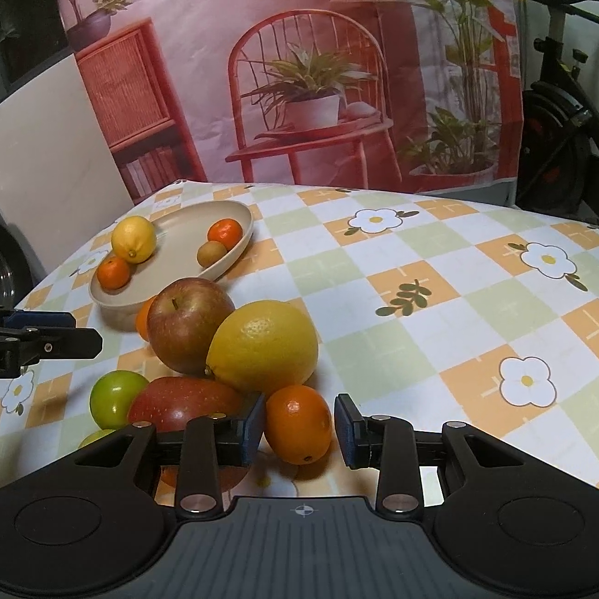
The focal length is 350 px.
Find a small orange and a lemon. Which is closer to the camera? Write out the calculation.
Small orange: pixel (298, 427), depth: about 13.6 cm
Lemon: pixel (263, 348), depth: about 17.8 cm
Comparison: 13.6 < 17.8
Closer: small orange
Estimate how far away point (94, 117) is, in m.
0.84
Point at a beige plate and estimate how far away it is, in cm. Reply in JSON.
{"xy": [183, 229], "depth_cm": 40.7}
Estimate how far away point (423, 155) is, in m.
0.90
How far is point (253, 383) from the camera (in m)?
0.18
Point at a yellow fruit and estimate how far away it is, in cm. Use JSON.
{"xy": [132, 237], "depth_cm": 34.8}
